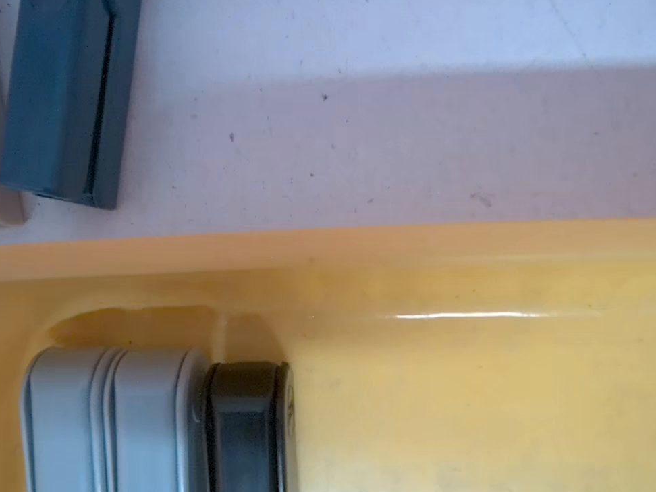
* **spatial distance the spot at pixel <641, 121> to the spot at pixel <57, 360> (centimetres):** 20.8
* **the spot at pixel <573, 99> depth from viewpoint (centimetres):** 16.5
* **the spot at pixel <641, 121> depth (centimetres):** 16.5
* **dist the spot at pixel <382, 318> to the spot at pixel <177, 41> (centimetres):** 11.7
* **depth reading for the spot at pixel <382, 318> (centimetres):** 16.4
